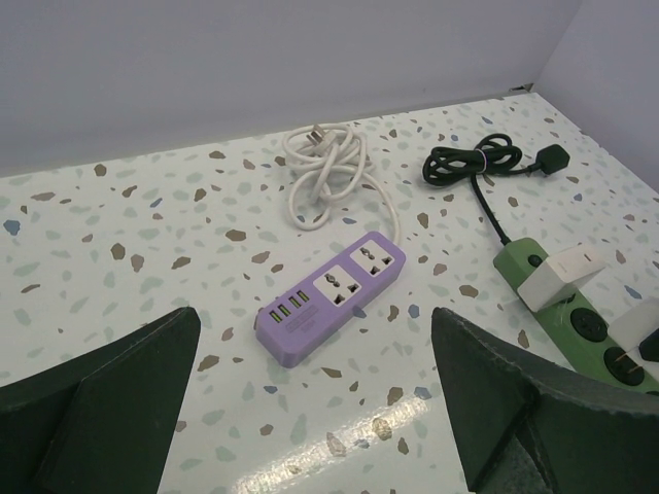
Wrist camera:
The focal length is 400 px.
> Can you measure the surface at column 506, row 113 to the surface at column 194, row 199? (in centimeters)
52.1 cm
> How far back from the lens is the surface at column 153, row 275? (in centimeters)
37.4 cm
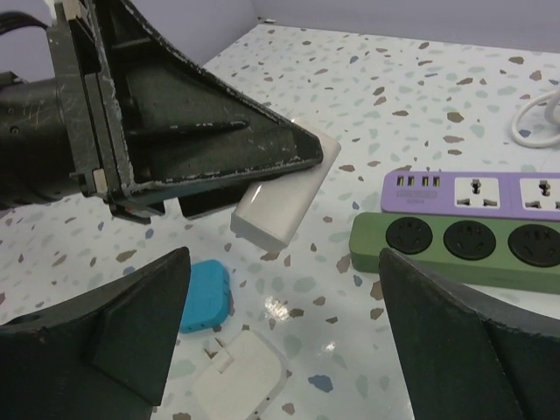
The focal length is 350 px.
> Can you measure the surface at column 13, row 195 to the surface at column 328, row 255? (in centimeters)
24.1 cm
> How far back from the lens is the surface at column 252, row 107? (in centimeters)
14.7 cm
